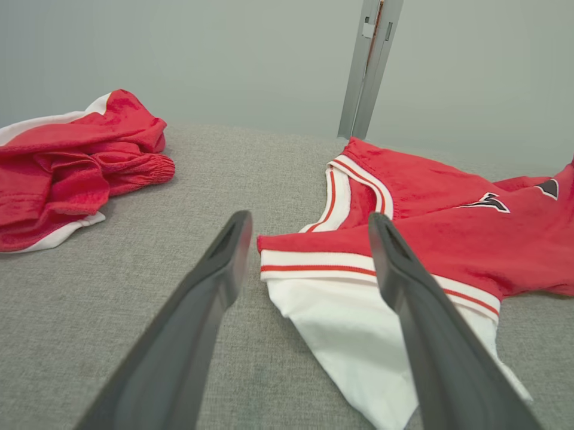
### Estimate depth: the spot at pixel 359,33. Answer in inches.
22.7 in

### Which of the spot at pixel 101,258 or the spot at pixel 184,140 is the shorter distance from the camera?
the spot at pixel 101,258

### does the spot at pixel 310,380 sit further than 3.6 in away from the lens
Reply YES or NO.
YES

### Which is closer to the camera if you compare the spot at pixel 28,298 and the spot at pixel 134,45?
the spot at pixel 28,298

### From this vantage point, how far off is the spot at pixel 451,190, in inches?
10.3 in

